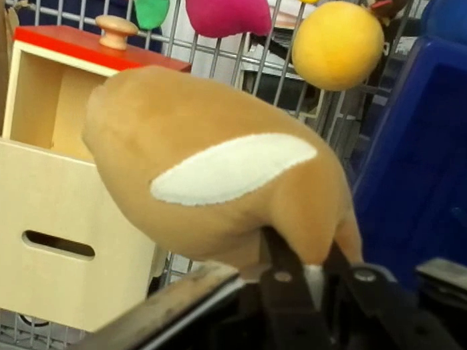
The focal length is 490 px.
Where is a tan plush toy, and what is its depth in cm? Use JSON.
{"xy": [218, 170], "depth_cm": 14.9}
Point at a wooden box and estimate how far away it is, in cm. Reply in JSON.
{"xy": [64, 264], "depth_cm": 39.0}
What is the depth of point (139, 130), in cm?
15.6
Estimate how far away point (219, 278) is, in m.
0.12
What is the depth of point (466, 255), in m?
0.41
